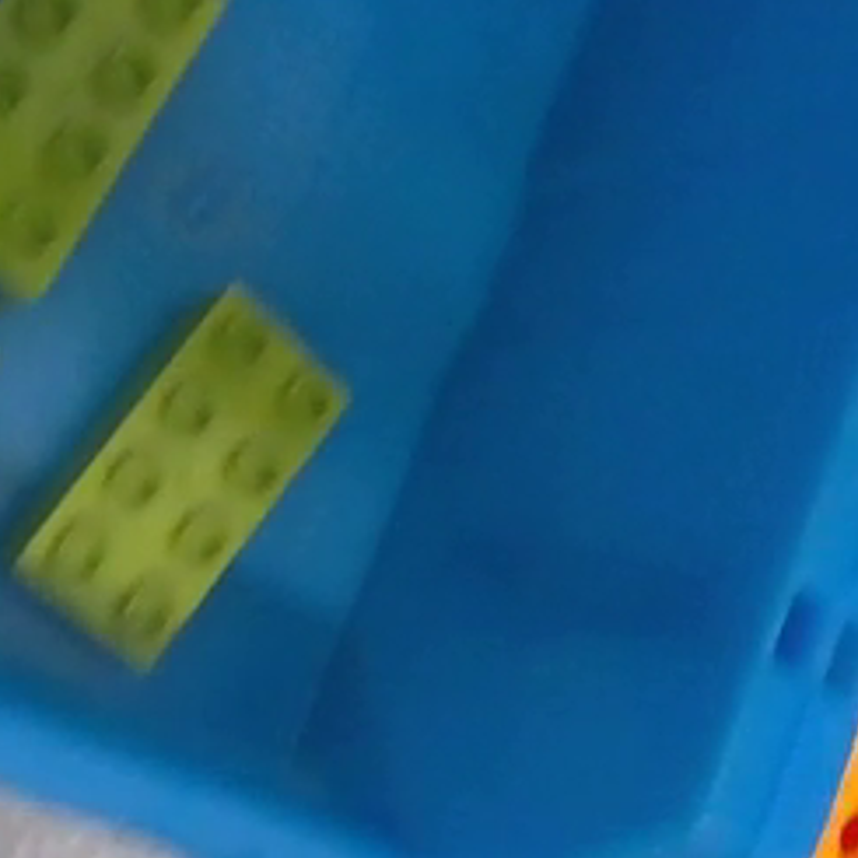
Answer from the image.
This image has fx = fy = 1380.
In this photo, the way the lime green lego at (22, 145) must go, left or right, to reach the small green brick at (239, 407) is right.
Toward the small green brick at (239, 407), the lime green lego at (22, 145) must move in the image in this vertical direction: down.
